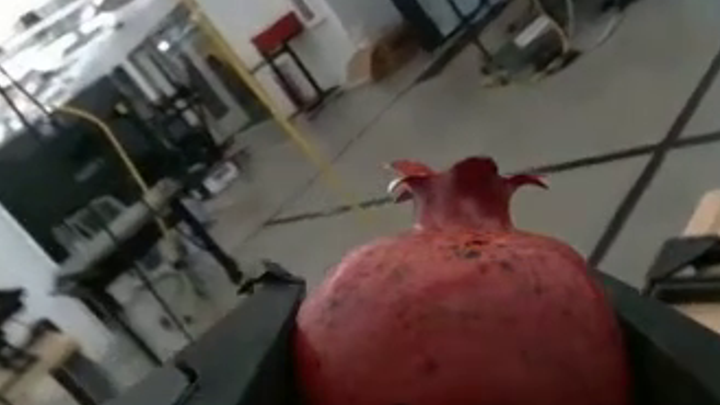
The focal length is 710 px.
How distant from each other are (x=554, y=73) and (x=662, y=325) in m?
4.47

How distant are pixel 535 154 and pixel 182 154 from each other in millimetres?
1807

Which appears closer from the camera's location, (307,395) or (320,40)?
(307,395)

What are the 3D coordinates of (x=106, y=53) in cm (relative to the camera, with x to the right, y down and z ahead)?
(-183.9, -108.3, 514.6)

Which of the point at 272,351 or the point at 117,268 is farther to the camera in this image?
the point at 117,268

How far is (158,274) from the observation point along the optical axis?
11.442 feet

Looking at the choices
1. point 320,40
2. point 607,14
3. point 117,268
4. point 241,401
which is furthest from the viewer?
point 320,40

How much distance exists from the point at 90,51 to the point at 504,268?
5520 millimetres

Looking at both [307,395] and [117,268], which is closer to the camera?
[307,395]

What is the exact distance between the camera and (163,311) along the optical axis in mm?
3460

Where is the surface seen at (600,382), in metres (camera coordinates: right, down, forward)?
(0.027, 0.020, 0.081)

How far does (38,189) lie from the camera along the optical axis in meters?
3.38

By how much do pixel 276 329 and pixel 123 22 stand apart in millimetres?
5529

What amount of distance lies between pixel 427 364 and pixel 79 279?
11.010 feet

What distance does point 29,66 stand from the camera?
16.641ft

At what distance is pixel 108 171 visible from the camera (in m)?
3.41

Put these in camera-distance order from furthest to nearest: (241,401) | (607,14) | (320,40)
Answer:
(320,40)
(607,14)
(241,401)

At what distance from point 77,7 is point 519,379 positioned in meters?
5.62

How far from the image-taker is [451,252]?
0.285 ft

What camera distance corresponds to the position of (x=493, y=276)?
8.4cm

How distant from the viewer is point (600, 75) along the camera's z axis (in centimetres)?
379.8

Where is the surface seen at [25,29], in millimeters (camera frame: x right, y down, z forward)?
(-2380, -1232, 5041)

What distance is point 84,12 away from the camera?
16.753 ft
